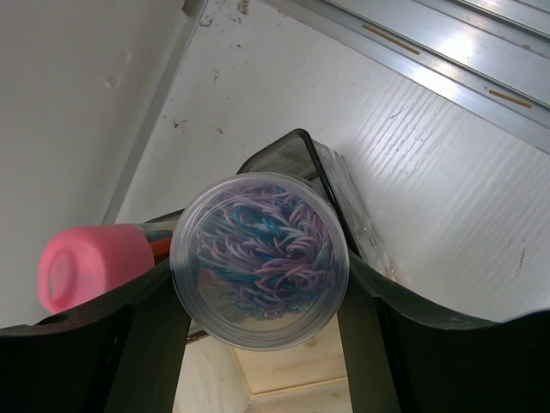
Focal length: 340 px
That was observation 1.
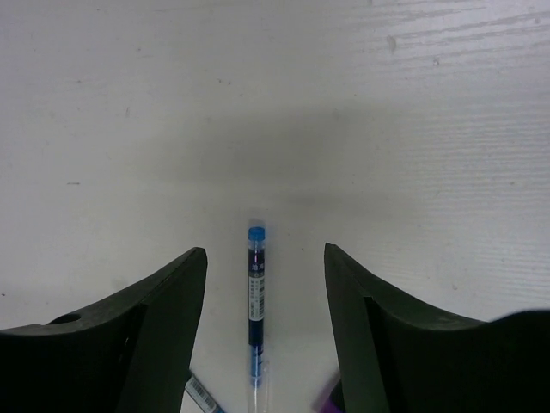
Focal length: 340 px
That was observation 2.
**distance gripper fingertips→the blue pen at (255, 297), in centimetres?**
6.4 cm.

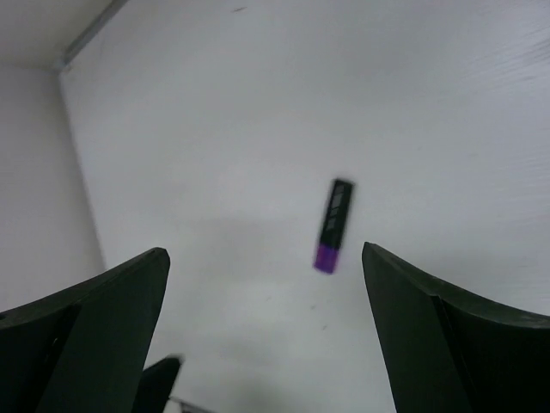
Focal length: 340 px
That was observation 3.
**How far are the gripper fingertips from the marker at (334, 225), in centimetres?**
22.1 cm.

